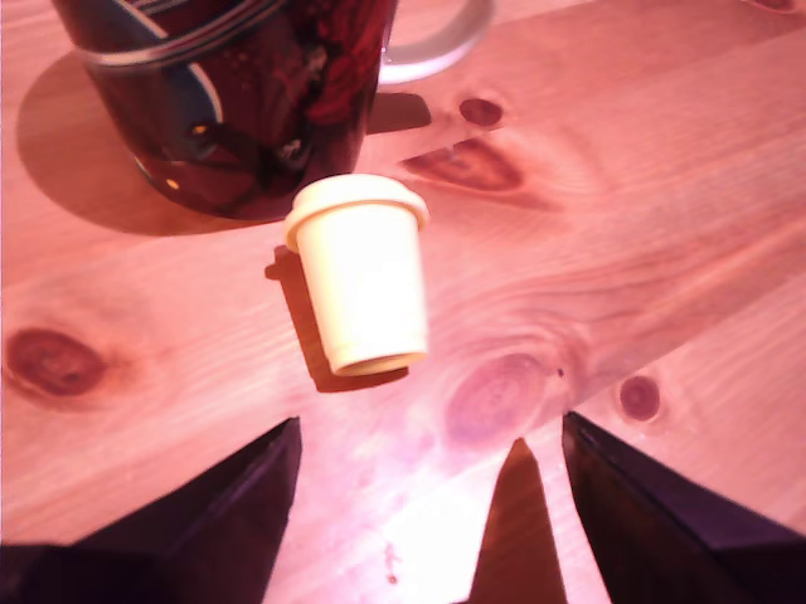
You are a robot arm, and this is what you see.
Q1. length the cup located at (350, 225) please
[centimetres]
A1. 4.8

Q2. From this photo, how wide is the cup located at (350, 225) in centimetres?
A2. 2.8

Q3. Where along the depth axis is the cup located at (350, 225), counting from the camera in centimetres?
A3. 13.1

